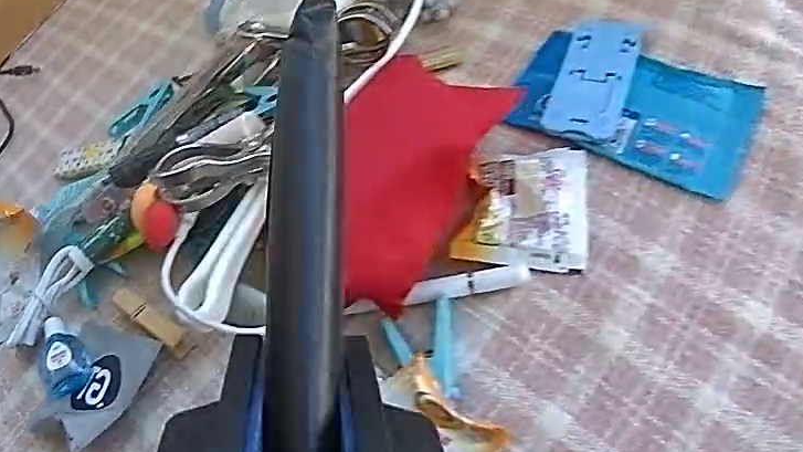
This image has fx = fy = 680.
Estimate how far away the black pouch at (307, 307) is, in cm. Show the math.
Actual size ≈ 1.2 cm
Edge pixels: (267, 306), (342, 308)
Size in the image = sqrt((342 - 267)^2 + (308 - 306)^2) = 75 px
Depth = focal length * actual size / size in the image = 680 * 1.2 / 75 = 10.9 cm
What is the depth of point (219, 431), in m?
0.091
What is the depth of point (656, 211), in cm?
25.9
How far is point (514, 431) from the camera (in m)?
0.236
